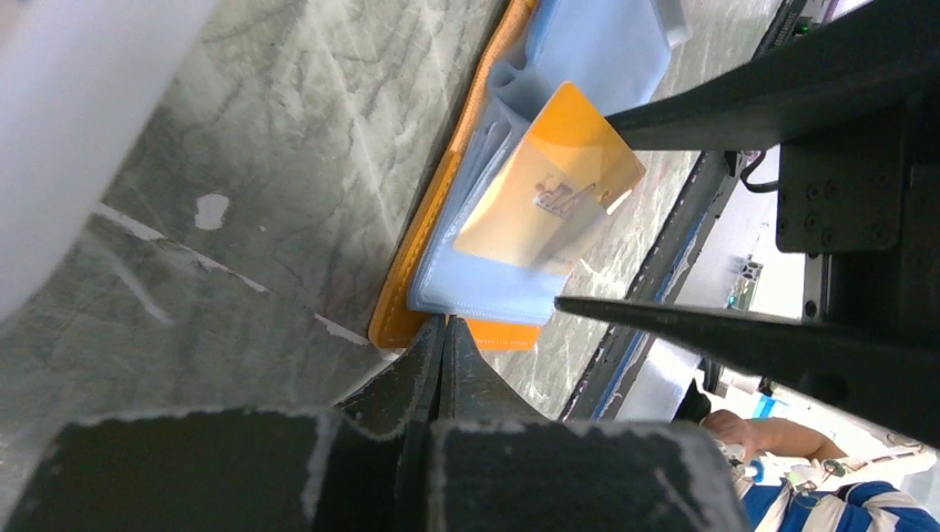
how far r the fingers from the gold card at (569,176)
6.1 centimetres
